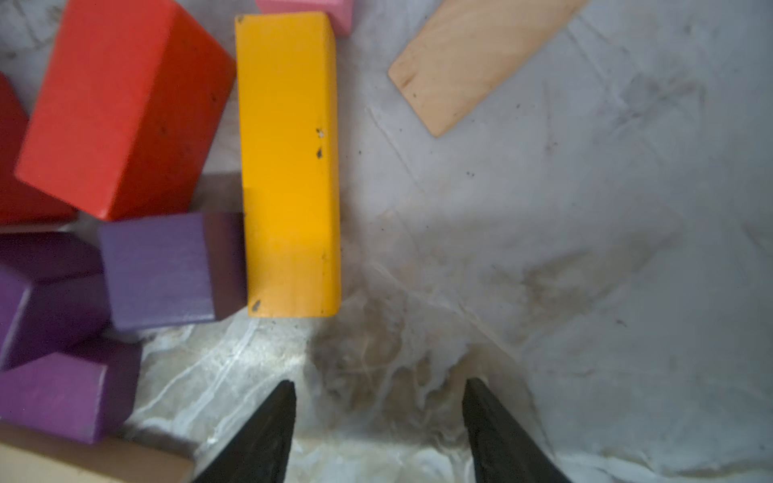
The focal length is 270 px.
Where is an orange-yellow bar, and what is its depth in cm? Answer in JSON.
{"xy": [286, 46], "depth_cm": 8.3}
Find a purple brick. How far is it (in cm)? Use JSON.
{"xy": [68, 395], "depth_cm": 9.5}
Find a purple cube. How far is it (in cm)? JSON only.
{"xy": [175, 272], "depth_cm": 7.6}
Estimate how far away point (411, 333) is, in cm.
10.3
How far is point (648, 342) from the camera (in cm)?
10.1
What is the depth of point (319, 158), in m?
0.09
